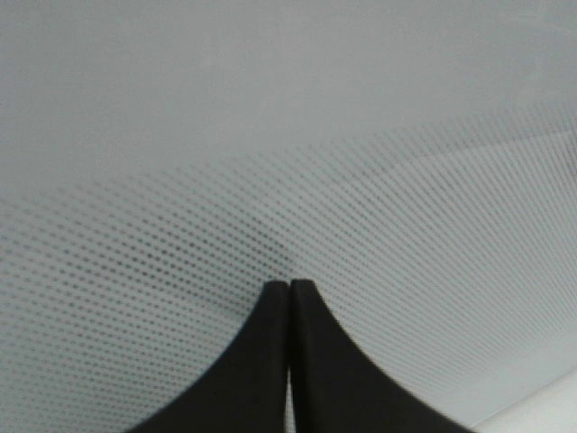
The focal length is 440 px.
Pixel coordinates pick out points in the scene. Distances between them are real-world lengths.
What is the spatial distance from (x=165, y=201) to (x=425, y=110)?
0.085 meters

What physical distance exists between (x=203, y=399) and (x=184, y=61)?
0.075 meters

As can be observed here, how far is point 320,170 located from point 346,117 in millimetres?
17

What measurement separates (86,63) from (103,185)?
0.093 ft

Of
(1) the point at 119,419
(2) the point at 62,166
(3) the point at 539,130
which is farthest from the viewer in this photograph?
(3) the point at 539,130

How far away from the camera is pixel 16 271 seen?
0.349 ft

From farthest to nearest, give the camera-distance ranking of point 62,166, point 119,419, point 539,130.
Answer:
point 539,130
point 119,419
point 62,166

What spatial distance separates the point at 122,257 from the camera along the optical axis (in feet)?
0.384

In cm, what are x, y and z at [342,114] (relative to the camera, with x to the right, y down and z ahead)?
(1.6, -2.4, 13.0)

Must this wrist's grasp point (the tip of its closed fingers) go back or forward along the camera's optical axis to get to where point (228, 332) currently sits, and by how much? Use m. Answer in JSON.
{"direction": "forward", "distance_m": 0.019}

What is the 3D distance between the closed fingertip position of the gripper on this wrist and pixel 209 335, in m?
0.031

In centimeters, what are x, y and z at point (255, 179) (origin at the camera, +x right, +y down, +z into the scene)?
(-0.9, -0.5, 12.6)

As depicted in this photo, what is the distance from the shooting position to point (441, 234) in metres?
0.167

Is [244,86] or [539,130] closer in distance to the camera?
[244,86]

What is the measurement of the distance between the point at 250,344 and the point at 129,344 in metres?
0.057

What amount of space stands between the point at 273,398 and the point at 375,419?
0.050 feet

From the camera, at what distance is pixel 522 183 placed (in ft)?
0.576

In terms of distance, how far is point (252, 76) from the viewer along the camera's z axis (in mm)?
115

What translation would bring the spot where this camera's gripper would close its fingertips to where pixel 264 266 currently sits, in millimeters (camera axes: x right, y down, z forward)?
(-7, -10, 17)

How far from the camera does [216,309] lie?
13.5cm

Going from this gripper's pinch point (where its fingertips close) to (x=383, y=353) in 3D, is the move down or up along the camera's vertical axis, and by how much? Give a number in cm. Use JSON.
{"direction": "down", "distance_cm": 3.1}

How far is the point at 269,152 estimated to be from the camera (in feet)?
0.408

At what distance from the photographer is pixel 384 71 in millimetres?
131

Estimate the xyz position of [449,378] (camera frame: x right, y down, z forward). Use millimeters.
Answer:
(77, 86, 212)

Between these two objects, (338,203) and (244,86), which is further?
(338,203)

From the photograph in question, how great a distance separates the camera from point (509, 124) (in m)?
0.160

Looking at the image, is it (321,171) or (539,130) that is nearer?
(321,171)
